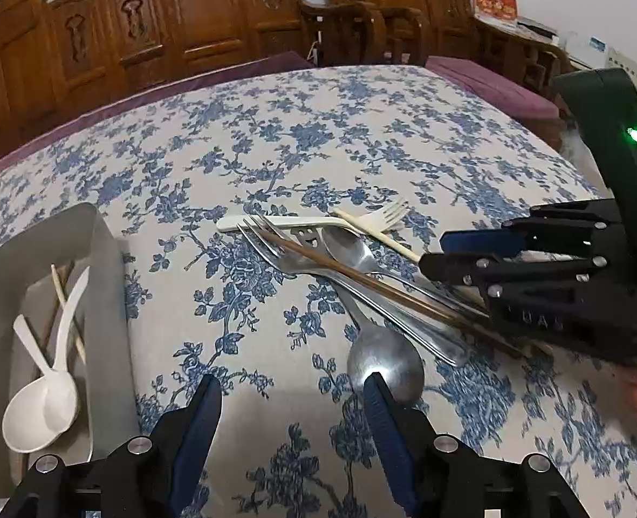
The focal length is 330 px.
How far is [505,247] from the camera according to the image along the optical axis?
182 mm

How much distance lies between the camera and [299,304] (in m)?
0.21

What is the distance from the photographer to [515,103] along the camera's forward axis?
31.88 inches

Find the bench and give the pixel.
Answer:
(209, 7)

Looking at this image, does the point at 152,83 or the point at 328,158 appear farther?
the point at 152,83

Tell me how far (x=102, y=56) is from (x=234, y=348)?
1.23 m

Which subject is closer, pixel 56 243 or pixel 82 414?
pixel 82 414

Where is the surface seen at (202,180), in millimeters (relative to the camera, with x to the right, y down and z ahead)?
(-113, -80, 309)

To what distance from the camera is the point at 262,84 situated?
50.7cm

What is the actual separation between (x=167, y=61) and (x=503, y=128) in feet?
3.50

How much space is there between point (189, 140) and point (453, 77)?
863 mm

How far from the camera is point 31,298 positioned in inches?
8.19

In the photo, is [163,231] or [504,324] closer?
[504,324]

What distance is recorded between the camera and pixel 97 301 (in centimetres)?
15.7

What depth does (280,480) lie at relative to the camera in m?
0.14

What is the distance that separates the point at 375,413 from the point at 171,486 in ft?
0.23

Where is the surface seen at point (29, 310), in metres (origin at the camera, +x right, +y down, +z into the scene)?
(-0.245, 0.036, 0.200)

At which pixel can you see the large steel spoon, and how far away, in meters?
(384,362), 0.175 meters

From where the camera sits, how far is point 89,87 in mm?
859
